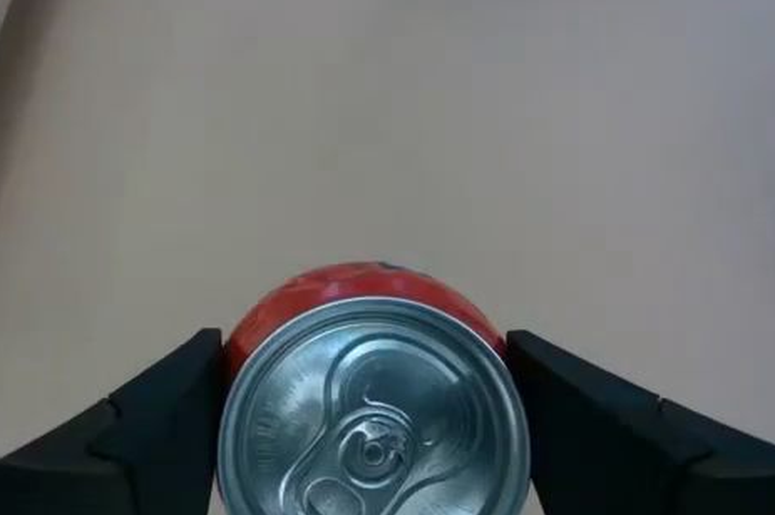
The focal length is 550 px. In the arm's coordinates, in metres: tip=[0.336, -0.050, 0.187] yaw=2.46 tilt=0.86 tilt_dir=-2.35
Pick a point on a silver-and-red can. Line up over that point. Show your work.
Silver-and-red can: pixel (375, 448)
Where the gripper would land: (366, 357)
Gap right in the image: about 0.001 m
Gap up in the image: about -0.019 m
Image right, in the arm's axes = (cos(yaw), sin(yaw)) = (cos(2.46), sin(2.46)) = (-0.777, 0.630)
Image up, in the arm's axes = (-sin(yaw), cos(yaw)) = (-0.630, -0.777)
Move = gap right * image right + gap up * image up = 0.001 * (-0.777, 0.630) + (-0.019) * (-0.630, -0.777) = (0.011, 0.015) m
Target = tip + move = (0.336, -0.050) + (0.011, 0.015) = (0.347, -0.035) m
Length of the move = sqrt(0.011^2 + 0.015^2) = 0.019 m
Lined up before moving (within 0.02 m)? 0.019 < 0.02, so yes
